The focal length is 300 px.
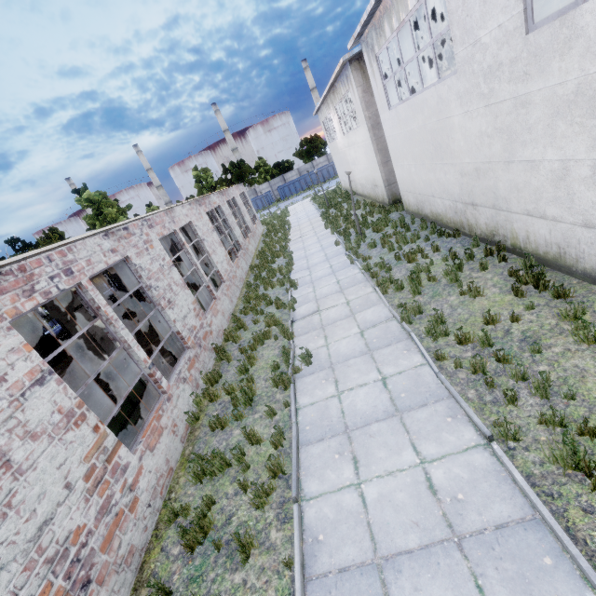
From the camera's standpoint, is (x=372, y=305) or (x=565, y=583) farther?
(x=372, y=305)

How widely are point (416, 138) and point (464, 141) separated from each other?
10.5 feet

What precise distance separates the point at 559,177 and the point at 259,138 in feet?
281

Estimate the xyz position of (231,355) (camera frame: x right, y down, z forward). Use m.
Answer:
(-2.25, 1.94, 10.07)

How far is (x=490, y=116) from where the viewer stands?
23.8 feet

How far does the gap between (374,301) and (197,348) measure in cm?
577

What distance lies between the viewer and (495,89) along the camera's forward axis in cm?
675

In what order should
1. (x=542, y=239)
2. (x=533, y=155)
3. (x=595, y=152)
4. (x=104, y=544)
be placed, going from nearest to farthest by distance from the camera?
(x=104, y=544) → (x=595, y=152) → (x=533, y=155) → (x=542, y=239)

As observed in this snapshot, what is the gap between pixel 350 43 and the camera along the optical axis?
13.0 metres

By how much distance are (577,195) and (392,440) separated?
5.90m

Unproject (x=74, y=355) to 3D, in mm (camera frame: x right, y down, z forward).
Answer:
(-13505, 3453, 17969)

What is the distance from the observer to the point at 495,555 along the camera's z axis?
11.0 ft

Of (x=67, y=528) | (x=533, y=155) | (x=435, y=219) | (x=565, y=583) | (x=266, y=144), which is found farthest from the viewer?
(x=266, y=144)

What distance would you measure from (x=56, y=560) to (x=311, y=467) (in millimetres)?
3680

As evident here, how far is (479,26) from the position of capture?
651 cm

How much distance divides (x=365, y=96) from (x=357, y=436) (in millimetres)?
17256

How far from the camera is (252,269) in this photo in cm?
1791

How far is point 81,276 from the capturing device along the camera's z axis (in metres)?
6.11

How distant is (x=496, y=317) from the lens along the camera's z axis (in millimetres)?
6340

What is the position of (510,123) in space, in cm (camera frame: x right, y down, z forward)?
(479, -393, 671)

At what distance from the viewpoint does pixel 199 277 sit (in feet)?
39.4

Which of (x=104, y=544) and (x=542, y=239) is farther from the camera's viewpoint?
(x=542, y=239)

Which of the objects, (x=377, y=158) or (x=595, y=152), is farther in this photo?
(x=377, y=158)
